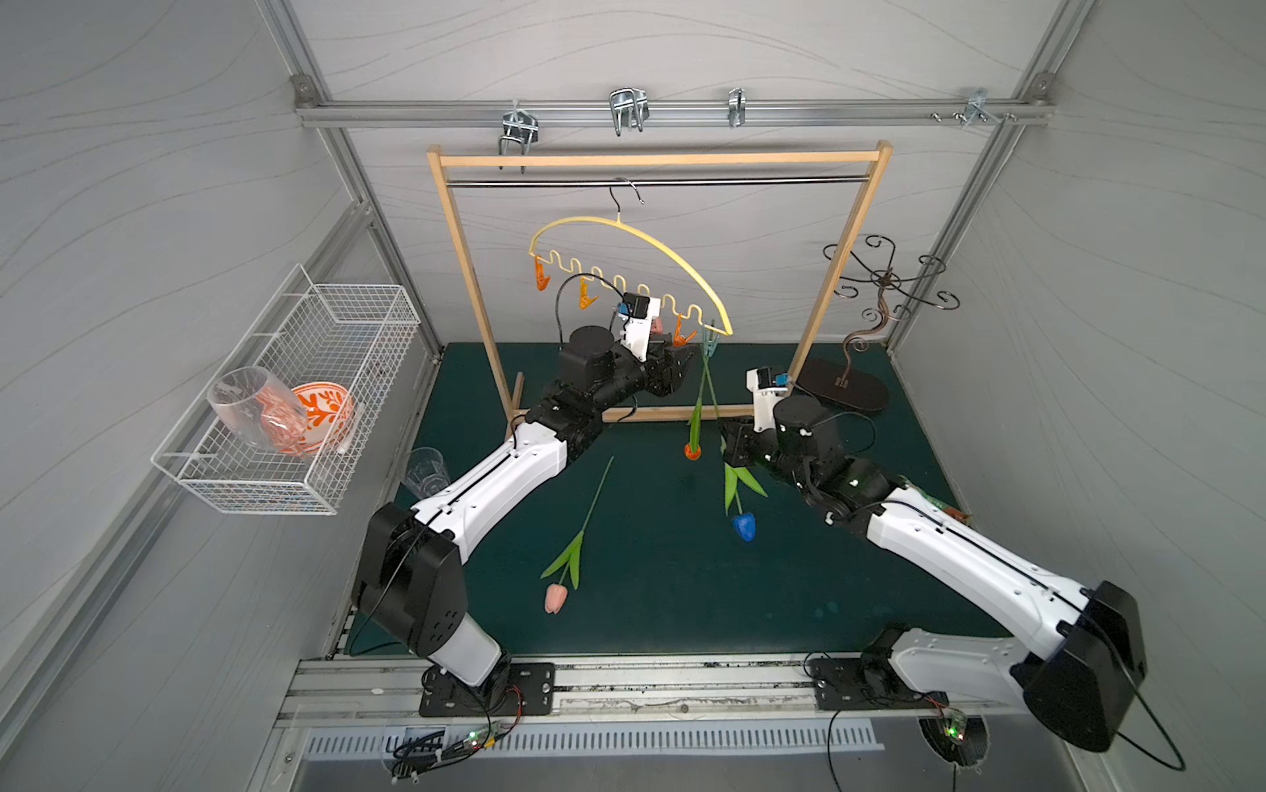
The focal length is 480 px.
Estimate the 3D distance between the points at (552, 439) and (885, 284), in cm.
70.1
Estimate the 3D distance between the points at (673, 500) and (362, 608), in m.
0.596
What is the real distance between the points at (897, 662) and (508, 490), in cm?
55.2
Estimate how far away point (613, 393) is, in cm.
66.5
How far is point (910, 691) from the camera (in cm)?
63.4
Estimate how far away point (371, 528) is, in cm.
45.2
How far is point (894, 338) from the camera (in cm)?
124.8
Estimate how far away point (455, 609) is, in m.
0.470
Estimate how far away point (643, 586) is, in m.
0.856
